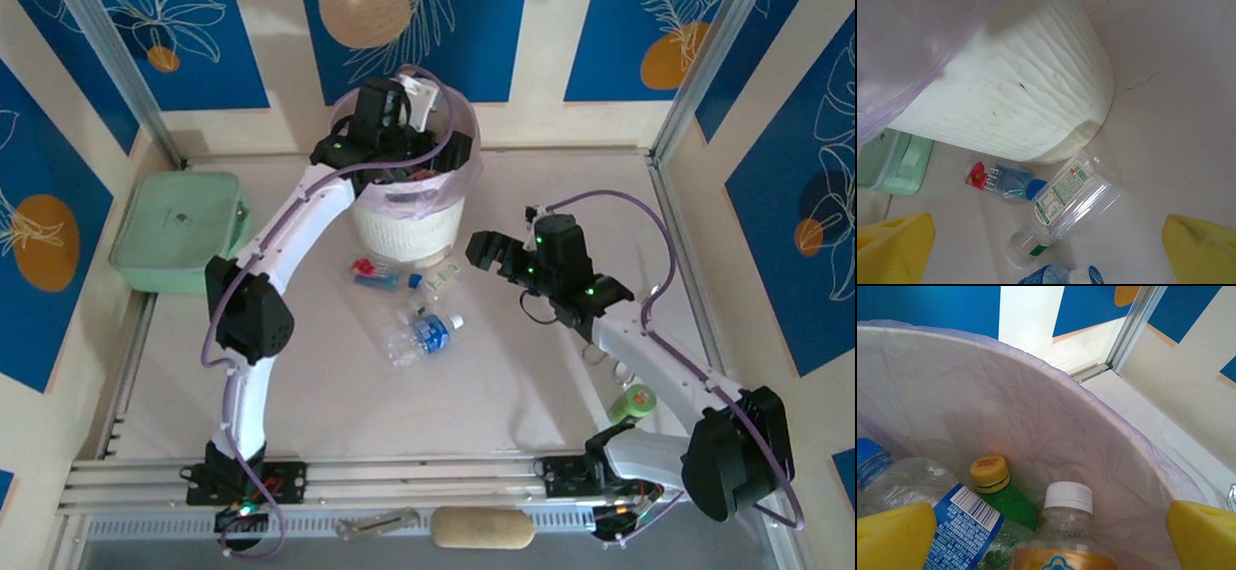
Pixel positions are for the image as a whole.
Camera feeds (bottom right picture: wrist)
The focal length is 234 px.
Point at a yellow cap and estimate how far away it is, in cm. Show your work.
Position in the image: (990, 472)
Endpoints: (973, 480), (1008, 468)
Span in pixels = √((1008 - 973)² + (480 - 468)²) = 37 px
Actual span ≈ 2.9 cm
Depth = focal length × actual span / span in pixels = 234 × 2.9 / 37 = 18.3 cm
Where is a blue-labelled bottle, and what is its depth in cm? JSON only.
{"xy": [960, 523], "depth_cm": 13.7}
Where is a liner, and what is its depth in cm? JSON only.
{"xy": [1005, 404], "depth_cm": 15.0}
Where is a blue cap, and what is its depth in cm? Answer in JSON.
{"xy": [868, 458], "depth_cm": 14.9}
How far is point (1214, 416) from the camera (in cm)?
55.9
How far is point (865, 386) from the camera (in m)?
0.140
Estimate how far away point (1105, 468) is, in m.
0.125
